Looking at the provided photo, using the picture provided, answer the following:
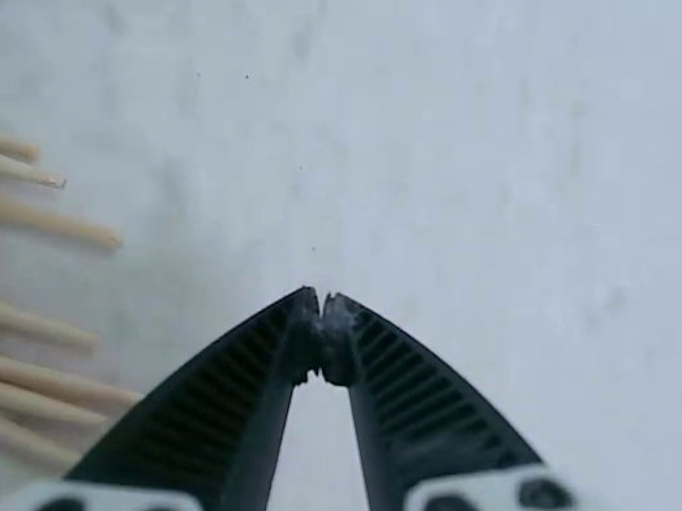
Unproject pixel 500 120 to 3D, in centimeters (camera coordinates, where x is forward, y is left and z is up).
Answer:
(19.5, -5.3, 4.5)

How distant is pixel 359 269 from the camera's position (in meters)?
0.17

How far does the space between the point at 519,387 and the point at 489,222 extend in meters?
0.05

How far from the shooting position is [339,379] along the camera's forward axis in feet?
0.39

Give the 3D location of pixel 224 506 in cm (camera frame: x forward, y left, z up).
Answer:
(8.0, 1.5, -3.3)

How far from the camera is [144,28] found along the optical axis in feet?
0.57

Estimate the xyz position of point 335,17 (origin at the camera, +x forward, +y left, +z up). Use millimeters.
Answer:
(190, 2, 77)

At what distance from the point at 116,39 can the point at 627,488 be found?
0.20 metres

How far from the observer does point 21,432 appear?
0.14 meters

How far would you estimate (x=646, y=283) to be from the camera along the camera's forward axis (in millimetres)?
200

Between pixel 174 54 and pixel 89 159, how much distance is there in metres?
0.04

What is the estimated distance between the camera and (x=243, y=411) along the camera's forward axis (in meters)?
0.10

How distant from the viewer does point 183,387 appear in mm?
102

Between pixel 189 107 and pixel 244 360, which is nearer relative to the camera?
pixel 244 360

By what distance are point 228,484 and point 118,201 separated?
0.10 metres

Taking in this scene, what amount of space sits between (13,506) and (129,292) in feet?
0.28

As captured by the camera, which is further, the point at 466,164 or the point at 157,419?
the point at 466,164

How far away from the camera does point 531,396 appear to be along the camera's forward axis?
179 millimetres

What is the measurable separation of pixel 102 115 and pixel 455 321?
116mm

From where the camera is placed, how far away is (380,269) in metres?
0.17

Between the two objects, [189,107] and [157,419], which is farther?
[189,107]
